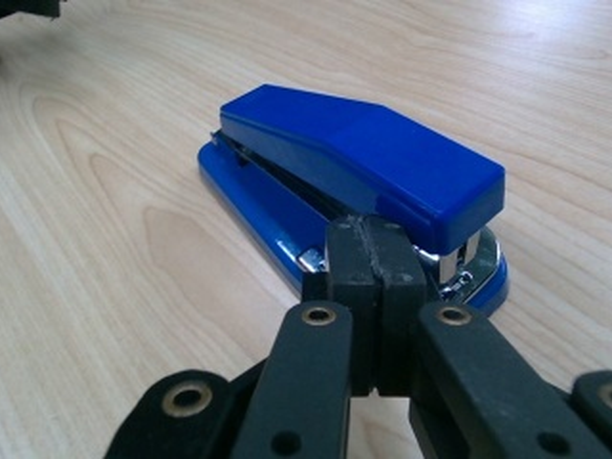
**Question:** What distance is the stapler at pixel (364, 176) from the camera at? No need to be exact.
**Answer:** 92 mm

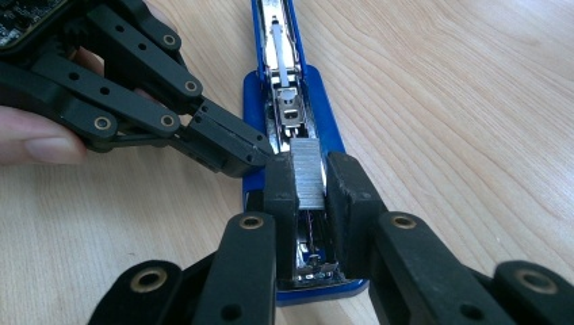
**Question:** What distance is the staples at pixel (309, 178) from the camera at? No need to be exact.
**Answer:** 99 mm

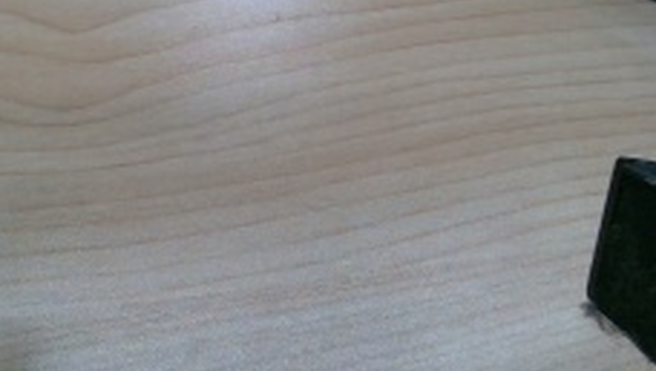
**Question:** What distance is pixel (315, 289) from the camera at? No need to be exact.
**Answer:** 121 mm

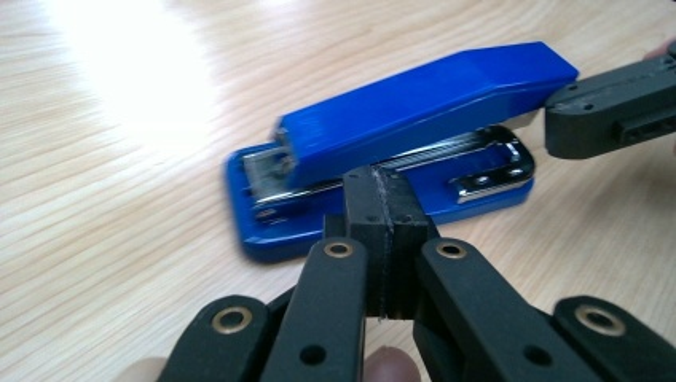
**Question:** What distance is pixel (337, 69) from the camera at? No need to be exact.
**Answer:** 205 mm

